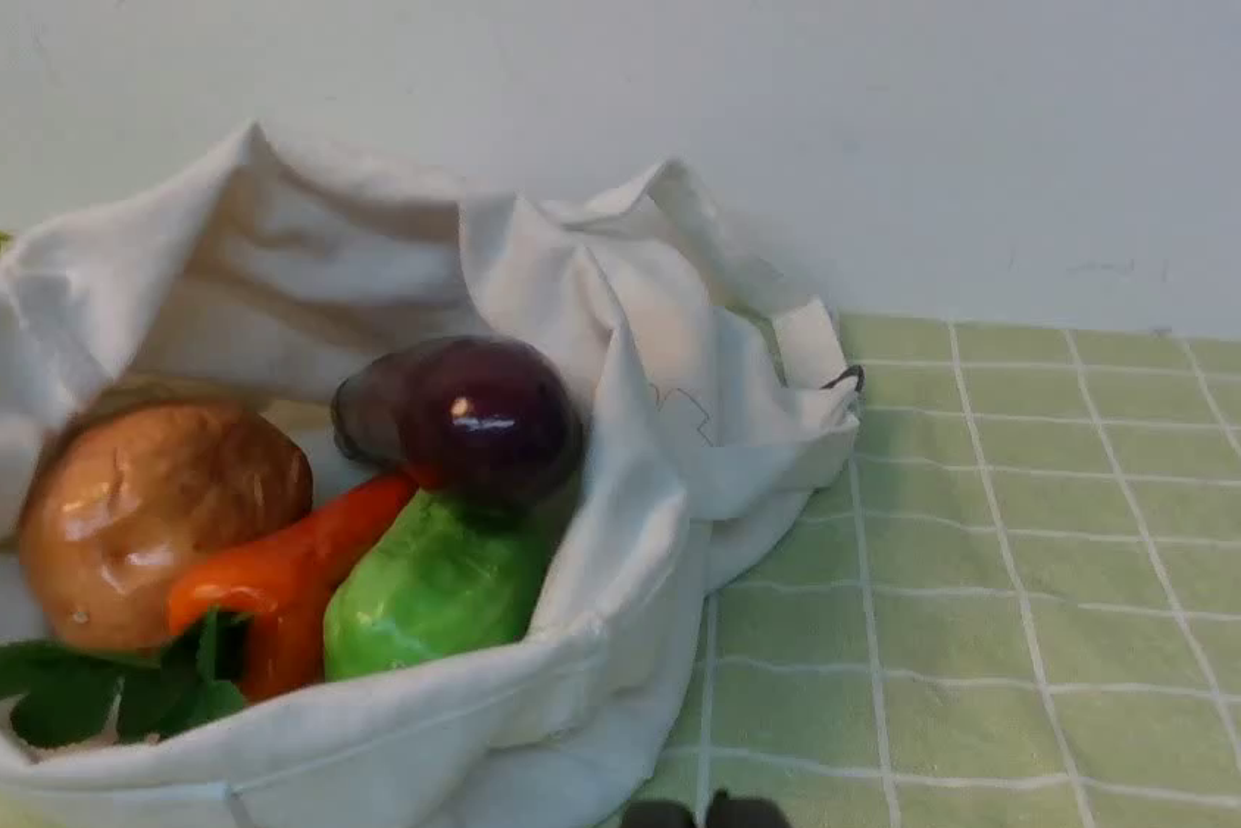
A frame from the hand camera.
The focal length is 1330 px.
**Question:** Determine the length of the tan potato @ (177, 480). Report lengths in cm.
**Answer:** I make the tan potato @ (177, 480) about 8.0 cm.

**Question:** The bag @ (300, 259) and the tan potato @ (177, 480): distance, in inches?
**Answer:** They're about 2.7 in apart.

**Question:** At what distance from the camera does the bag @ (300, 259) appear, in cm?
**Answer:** It's 35.6 cm away.

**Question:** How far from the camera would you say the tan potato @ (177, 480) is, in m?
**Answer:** Maybe 0.336 m.

